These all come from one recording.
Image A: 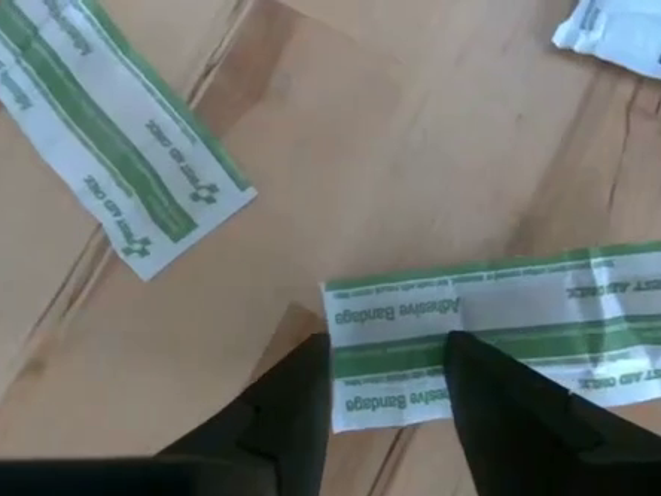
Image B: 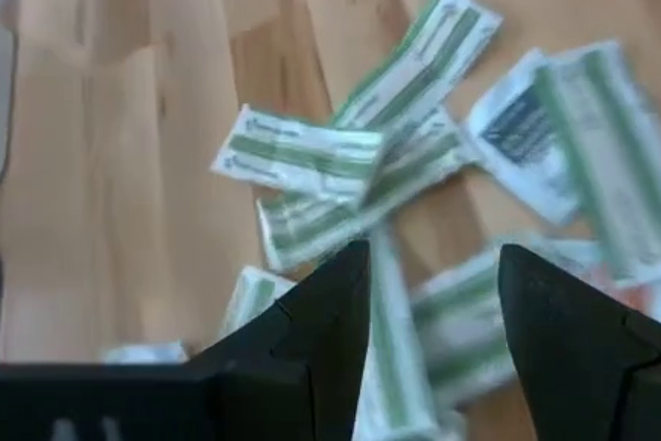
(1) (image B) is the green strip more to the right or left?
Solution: right
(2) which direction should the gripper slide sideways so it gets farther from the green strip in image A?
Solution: right
